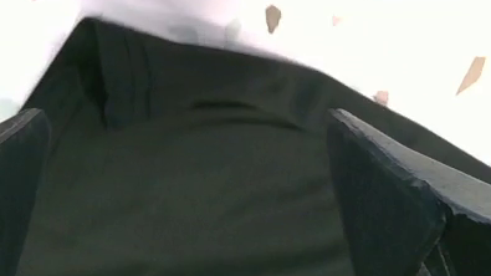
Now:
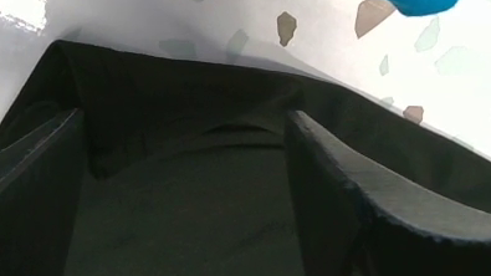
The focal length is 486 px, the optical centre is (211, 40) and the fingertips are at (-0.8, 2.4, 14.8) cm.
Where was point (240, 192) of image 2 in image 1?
[232, 164]
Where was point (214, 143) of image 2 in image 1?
[212, 118]
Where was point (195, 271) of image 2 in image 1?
[192, 237]
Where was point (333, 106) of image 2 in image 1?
[314, 90]
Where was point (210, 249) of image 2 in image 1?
[206, 217]
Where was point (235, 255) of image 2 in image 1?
[227, 224]
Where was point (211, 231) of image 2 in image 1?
[207, 200]
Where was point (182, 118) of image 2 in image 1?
[185, 93]
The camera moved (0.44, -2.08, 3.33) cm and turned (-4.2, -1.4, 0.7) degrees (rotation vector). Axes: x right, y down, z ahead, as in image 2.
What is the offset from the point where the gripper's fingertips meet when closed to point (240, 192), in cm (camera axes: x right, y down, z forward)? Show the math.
In image 1: (232, 164)
Lens distortion: small
Corrected for the turn = (232, 164) rotated by (4.2, 1.4, -0.7) degrees = (245, 126)
Shift in y = 126 − 192 = -66 px
Pixels from centre = 126 − 40 = 86 px
Depth = (focal length × move down − pixels from centre × move ahead) / shift = (486 × (-2.08) − 86 × 3.33) / (-66) = (-1010.88 − 286.38) / (-66) = -1297.26 / (-66) = 19.7 cm
Right of the camera = (x − centre x) × depth / focal length = (240 − 211) × 19.7 / 486 = 1.2 cm
Down from the camera = (y − centre y) × depth / focal length = (192 − 40) × 19.7 / 486 = 6.2 cm
Offset = (right, down, depth) − fingertips = (1.2, 6.2, 19.7) − (-0.8, 2.4, 14.8) = (2.0, 3.8, 4.9) cm
Between the fingers? no
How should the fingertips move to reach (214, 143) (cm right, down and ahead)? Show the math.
In image 1: (212, 118)
Lens distortion: small
Corrected for the turn = (212, 118) rotated by (4.2, 1.4, -0.7) degrees = (225, 82)
Shift in y = 82 − 143 = -61 px
Pixels from centre = 82 − 40 = 42 px
Depth = (focal length × move down − pixels from centre × move ahead) / shift = (486 × (-2.08) − 42 × 3.33) / (-61) = (-1010.88 − 139.86) / (-61) = -1150.74 / (-61) = 18.9 cm
Right of the camera = (x − centre x) × depth / focal length = (214 − 211) × 18.9 / 486 = 0.1 cm
Down from the camera = (y − centre y) × depth / focal length = (143 − 40) × 18.9 / 486 = 4.0 cm
Offset = (right, down, depth) − fingertips = (0.1, 4.0, 18.9) − (-0.8, 2.4, 14.8) = (0.9, 1.6, 4.1) cm
Between the fingers? no
